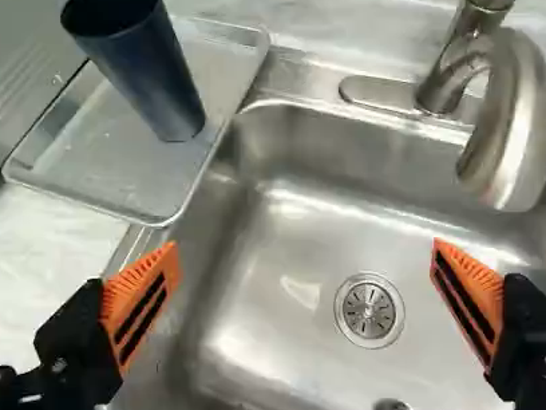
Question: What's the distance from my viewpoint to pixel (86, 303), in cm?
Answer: 13.4 cm

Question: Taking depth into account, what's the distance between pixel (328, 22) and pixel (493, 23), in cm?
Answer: 23.1 cm

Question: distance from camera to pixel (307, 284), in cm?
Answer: 55.7 cm

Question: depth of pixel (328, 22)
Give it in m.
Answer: 0.440 m

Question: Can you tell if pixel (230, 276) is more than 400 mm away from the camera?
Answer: Yes

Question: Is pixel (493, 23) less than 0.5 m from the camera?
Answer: Yes

